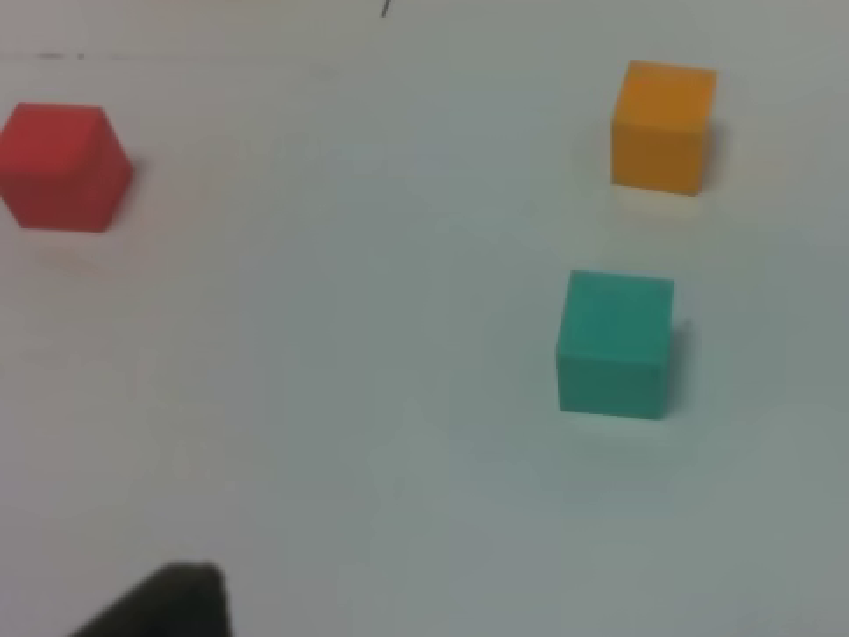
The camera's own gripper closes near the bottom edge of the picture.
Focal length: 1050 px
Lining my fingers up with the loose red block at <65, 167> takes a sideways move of 8.3 inches left.
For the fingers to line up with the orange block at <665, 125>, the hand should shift 1.7 inches right.
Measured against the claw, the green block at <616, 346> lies right.
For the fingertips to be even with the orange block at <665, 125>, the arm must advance 14.1 inches.
